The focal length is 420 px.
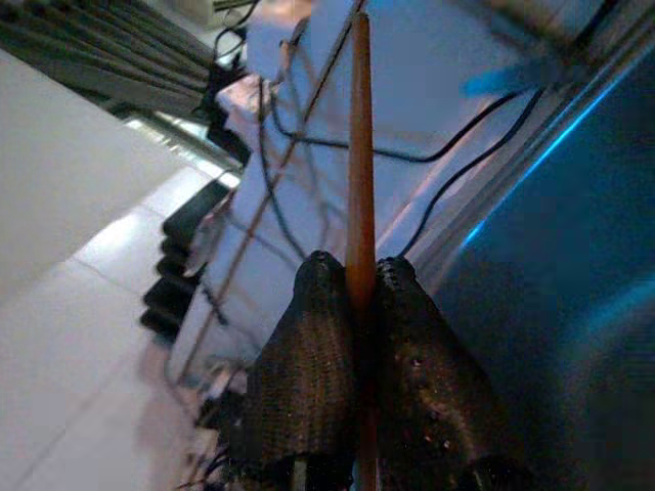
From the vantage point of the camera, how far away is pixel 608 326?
0.361 m

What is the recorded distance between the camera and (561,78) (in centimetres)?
31.4

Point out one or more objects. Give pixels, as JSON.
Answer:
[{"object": "thin brown stick", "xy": [358, 124]}]

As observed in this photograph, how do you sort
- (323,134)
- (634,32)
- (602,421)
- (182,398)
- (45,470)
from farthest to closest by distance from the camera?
(182,398)
(45,470)
(323,134)
(602,421)
(634,32)

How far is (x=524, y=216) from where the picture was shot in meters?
0.360

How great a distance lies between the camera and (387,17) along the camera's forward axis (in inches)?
14.68

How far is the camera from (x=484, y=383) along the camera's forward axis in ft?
0.202

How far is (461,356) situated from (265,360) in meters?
0.031

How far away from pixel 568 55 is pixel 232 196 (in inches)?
16.20

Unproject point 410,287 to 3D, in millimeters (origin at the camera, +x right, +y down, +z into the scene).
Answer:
(16, 9, 81)

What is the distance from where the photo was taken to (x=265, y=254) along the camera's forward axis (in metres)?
0.602

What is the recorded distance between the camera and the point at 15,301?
90.0 cm

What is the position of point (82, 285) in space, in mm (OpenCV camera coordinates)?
(-592, 111, 978)

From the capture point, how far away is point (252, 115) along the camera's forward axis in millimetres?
475

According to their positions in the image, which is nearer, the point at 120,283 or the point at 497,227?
the point at 497,227

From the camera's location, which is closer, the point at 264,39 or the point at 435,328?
the point at 435,328

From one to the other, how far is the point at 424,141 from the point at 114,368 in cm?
83.0

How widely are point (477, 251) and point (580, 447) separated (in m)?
0.183
